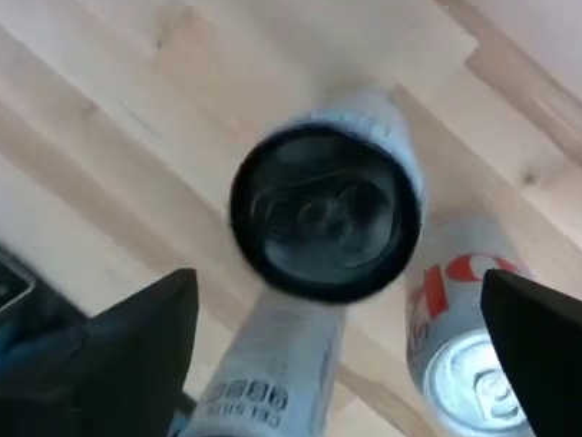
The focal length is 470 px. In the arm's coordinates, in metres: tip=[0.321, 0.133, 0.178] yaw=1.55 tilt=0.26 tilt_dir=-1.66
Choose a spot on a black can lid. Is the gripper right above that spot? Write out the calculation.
Black can lid: pixel (326, 211)
Spot straight below the gripper: (367, 251)
Offset right in the picture ≈ -0.012 m
Offset up in the picture ≈ 0.011 m
Picture right, in the arm's axes = (cos(yaw), sin(yaw)) = (cos(1.55), sin(1.55)) = (0.021, 1.000)
Picture up, in the arm's axes = (-sin(yaw), cos(yaw)) = (-1.000, 0.021)
Move = offset right * picture right + offset up * picture up = -0.012 * (0.021, 1.000) + 0.011 * (-1.000, 0.021) = (-0.011, -0.012) m
Goal = tip + move = (0.321, 0.133) + (-0.011, -0.012) = (0.310, 0.121) m
Distance to move = sqrt((-0.011)^2 + (-0.012)^2) = 0.016 m
Lined up (within 0.02 m)? 0.016 < 0.02, so yes
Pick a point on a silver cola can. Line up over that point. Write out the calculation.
Silver cola can: pixel (251, 433)
Spot straight below the gripper: (367, 251)
Offset right in the picture ≈ -0.038 m
Offset up in the picture ≈ -0.077 m
Picture right, in the arm's axes = (cos(yaw), sin(yaw)) = (cos(1.55), sin(1.55)) = (0.021, 1.000)
Picture up, in the arm's axes = (-sin(yaw), cos(yaw)) = (-1.000, 0.021)
Move = offset right * picture right + offset up * picture up = -0.038 * (0.021, 1.000) + (-0.077) * (-1.000, 0.021) = (0.076, -0.040) m
Goal = tip + move = (0.321, 0.133) + (0.076, -0.040) = (0.397, 0.093) m
Distance to move = sqrt(0.076^2 + (-0.040)^2) = 0.086 m
Already lined up (within 0.02 m)? 0.086 >= 0.02, so no
